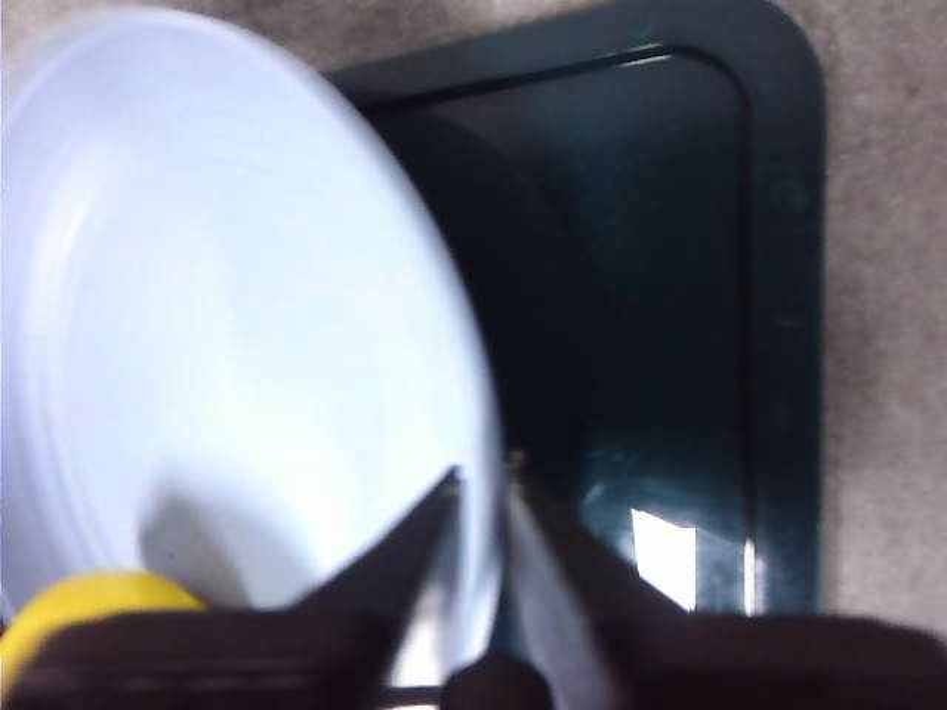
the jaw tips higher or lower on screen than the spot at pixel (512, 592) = Higher
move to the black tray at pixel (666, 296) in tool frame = Right by 4 cm, up by 3 cm, forward by 3 cm
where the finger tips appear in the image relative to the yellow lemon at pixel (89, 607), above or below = Above
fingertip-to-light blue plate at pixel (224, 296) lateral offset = Left by 7 cm
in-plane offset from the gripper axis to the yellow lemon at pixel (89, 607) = Left by 9 cm, down by 4 cm
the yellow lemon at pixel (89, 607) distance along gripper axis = 2 cm
